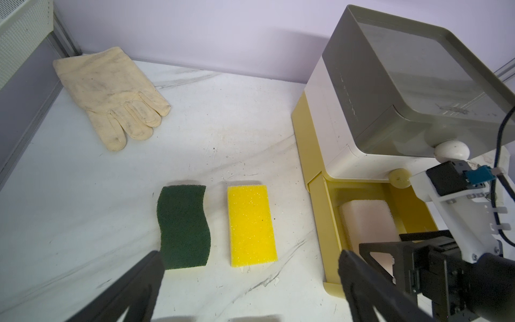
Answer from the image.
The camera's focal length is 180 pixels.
> In this photo, which way should my eyes move to go from the cream glove to the yellow sponge, right or left?
Right.
> Rotate the picture 90 degrees clockwise. Does the yellow sponge end up above or below the cream glove?
Below.
> In image coordinates where y increases downward, which object has the bigger y value: the yellow sponge or the cream glove?
The yellow sponge.
